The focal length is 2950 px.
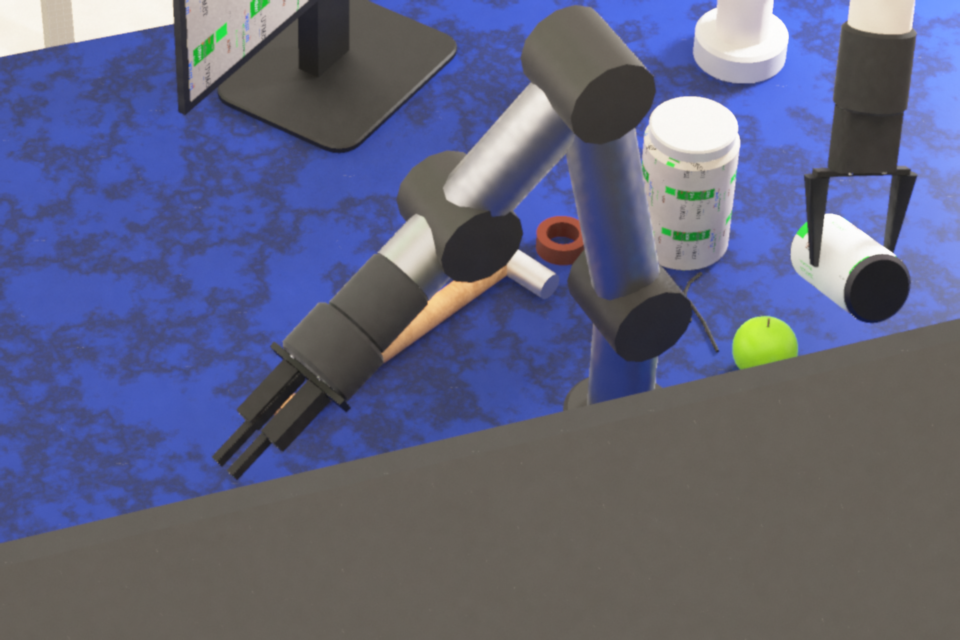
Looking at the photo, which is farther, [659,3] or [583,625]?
[659,3]

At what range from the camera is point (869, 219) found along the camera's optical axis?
289.0 cm

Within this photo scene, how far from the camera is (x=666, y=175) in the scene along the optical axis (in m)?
2.748

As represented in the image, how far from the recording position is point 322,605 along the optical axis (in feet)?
6.624

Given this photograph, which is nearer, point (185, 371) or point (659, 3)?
point (185, 371)

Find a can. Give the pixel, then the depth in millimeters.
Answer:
(853, 271), 2618 millimeters

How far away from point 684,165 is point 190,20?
0.476 meters

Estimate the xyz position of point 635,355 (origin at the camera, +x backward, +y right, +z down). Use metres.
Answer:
(-2.535, 0.134, 0.031)

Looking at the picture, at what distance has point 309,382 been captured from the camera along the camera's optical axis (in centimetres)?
243.9

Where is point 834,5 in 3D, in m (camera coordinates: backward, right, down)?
(-3.139, 0.377, -0.335)

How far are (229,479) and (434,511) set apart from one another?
648 mm

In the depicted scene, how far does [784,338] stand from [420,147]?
18.32 inches

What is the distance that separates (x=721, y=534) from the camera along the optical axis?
2.118 meters

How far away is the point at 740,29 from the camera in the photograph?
3010 millimetres

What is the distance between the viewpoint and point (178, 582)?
6.406 feet

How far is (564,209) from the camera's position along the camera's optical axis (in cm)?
288.8

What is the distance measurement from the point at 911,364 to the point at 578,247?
791mm

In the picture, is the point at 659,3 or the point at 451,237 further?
the point at 659,3
